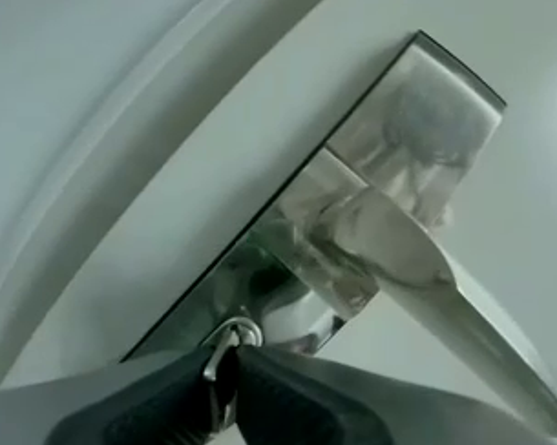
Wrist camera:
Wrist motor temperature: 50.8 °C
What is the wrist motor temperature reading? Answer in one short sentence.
The wrist motor temperature is 50.8 °C.
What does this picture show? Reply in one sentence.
A gripper with dark fingertips is at a small metal piece in the lower part of a shiny metal plate, which has a lever handle and is mounted on a pale surface.
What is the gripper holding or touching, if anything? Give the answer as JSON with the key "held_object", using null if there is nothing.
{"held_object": "small metal piece, possibly a key"}
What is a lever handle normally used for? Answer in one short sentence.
It is normally used to open and close a door.
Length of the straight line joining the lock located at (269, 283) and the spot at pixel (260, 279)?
~0.5 centimetres
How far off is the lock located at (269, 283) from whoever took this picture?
~13.1 centimetres
